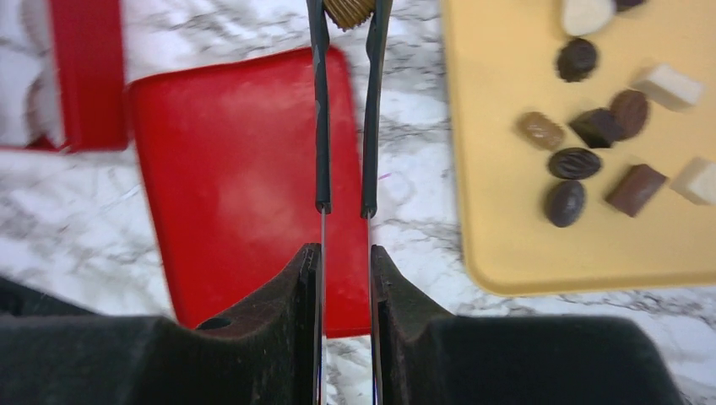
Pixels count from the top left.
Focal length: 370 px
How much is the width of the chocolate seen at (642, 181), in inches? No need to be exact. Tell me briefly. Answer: About 1 in.
